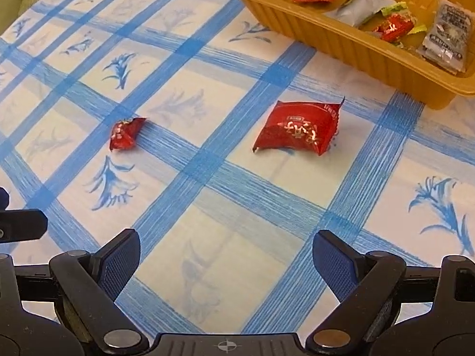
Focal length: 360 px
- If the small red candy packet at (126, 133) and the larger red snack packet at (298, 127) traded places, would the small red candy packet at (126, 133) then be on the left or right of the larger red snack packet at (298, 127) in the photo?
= right
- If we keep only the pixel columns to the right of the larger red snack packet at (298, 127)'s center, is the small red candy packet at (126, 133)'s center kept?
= no
